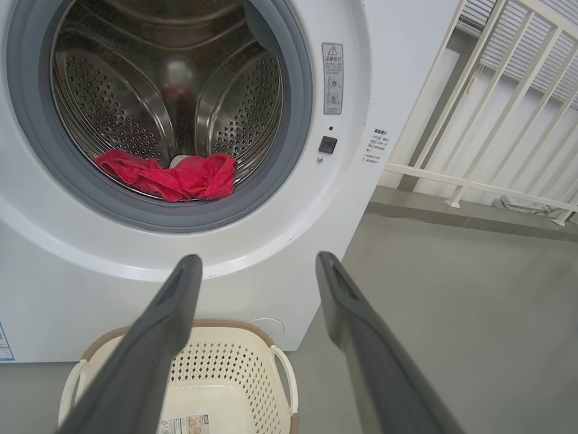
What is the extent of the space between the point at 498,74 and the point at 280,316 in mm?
1427

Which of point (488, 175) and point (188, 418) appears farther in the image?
point (488, 175)

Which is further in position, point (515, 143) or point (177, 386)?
point (515, 143)

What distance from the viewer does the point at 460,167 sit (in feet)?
5.092

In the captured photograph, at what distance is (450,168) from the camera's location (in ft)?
5.100

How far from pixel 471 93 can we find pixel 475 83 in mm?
48

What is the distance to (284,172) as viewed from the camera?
416 mm

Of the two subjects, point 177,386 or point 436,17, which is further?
point 177,386

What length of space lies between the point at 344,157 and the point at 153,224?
0.950ft

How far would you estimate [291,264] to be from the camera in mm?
482

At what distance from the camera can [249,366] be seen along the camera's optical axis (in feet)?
1.755

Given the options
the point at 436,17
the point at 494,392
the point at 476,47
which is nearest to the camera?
the point at 436,17

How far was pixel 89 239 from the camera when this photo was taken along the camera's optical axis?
388mm

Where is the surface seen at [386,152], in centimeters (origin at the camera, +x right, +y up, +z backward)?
(13.3, 8.7, -41.4)

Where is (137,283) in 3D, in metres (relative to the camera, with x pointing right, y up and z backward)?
(-0.232, -0.101, -0.428)

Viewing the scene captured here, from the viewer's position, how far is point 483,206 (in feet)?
5.697

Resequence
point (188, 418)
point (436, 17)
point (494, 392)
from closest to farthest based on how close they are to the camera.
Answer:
point (436, 17), point (188, 418), point (494, 392)

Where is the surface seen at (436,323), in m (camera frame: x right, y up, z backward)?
(0.484, -0.351, -0.972)

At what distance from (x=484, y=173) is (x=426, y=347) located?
1139mm

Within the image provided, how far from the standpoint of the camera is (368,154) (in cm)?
41.0

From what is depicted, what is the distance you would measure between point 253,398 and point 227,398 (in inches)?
1.92

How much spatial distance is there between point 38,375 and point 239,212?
421 mm

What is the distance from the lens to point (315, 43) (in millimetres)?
337
